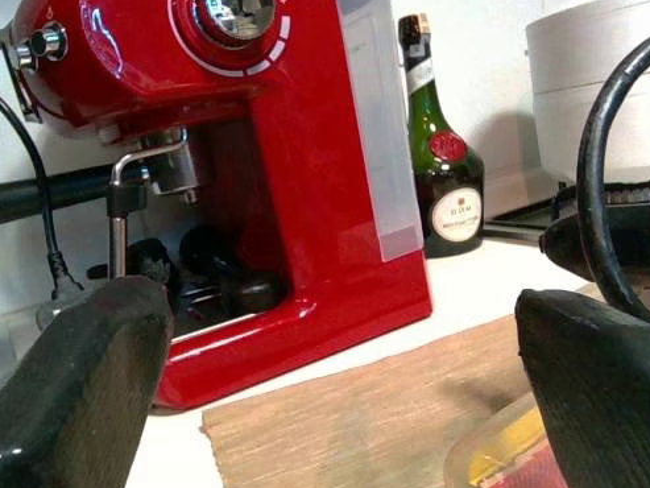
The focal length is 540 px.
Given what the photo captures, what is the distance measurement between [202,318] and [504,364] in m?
0.207

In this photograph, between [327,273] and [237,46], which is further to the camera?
[327,273]

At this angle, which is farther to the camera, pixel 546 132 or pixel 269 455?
pixel 546 132

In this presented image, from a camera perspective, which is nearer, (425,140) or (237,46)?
(237,46)

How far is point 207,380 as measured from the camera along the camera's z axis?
33.2cm

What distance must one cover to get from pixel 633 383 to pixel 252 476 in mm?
216

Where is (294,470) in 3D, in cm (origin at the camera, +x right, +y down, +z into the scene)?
(-1.4, 10.5, 24.7)

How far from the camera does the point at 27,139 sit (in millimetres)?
347

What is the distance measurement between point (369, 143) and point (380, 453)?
8.09 inches

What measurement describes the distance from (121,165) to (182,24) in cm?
9.2

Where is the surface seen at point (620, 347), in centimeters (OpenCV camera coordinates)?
(3.8, 1.4, 7.1)

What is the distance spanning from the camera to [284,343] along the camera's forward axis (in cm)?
35.4

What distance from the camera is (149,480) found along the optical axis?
0.266 meters

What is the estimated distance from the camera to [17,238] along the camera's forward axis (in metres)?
0.468

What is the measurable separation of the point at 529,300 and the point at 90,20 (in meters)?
0.279

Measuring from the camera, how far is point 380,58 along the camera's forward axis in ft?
1.221

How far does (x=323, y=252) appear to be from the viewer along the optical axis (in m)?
0.365

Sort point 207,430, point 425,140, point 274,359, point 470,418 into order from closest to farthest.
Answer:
point 470,418, point 207,430, point 274,359, point 425,140

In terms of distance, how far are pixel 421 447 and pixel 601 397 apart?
18.7cm

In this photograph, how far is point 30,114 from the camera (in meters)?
0.349

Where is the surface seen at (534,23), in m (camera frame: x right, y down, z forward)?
(0.205, -0.217, 0.536)

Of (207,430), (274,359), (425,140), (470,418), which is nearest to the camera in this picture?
(470,418)

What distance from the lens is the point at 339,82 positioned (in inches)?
13.86
